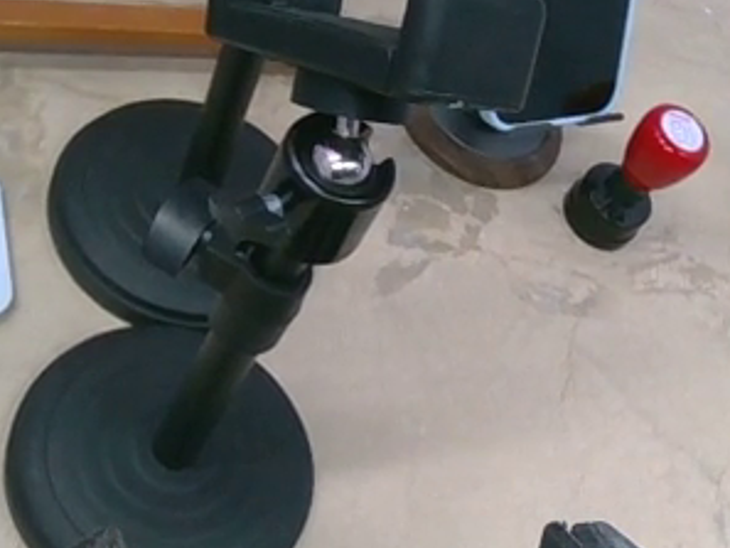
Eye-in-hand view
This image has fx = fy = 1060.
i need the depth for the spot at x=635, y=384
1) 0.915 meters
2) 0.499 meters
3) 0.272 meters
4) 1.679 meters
2)
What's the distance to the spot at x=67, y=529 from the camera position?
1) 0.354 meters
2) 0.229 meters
1)
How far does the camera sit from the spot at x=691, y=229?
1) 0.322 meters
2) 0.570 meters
2)
